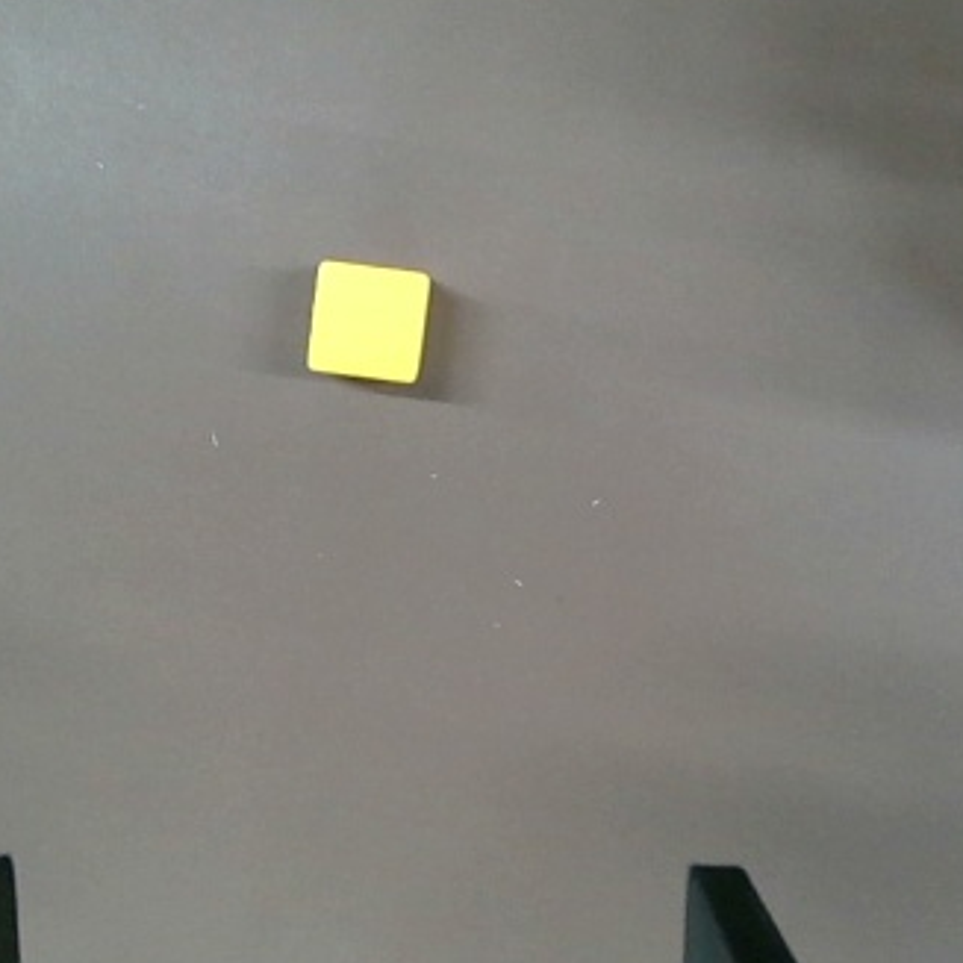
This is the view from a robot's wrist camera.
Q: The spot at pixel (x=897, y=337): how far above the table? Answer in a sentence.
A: It's 0.0 in up.
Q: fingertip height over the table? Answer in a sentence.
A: I'd estimate 16.2 in.
